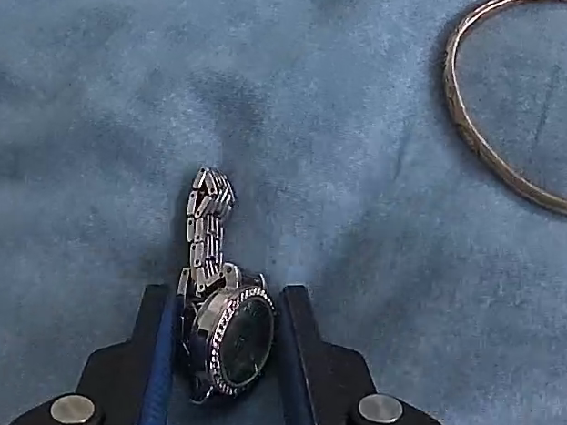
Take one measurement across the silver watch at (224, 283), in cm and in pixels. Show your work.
True span ≈ 1.8 cm
Edge pixels: (178, 285), (265, 283)
Apparent span = √((265 − 178)² + (285 − 283)²) = 87 px
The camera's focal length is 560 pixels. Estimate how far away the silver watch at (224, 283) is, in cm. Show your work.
Distance = focal length × true span ÷ apparent span = 560 × 1.8 ÷ 87 = 11.6 cm
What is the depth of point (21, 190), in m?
0.145
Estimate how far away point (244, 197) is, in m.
0.129
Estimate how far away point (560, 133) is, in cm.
11.7
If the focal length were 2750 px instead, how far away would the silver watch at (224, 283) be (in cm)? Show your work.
Distance = focal length × true span ÷ apparent span = 2750 × 1.8 ÷ 87 = 56.9 cm
